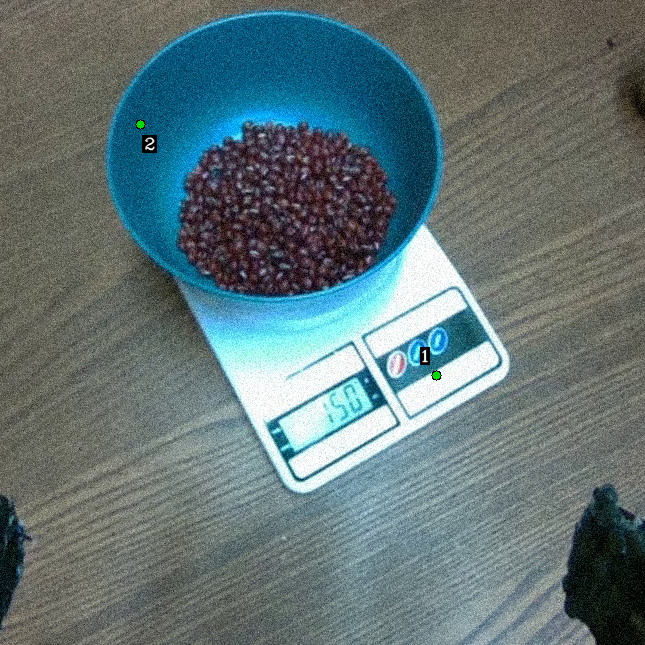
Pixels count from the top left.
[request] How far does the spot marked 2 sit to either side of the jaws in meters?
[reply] 0.089 m left to line up with the spot marked 2.
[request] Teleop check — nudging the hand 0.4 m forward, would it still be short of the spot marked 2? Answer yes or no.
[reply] no
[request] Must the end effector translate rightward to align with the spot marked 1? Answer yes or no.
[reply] yes
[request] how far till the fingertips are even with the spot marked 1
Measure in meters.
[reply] 0.224 m or so.
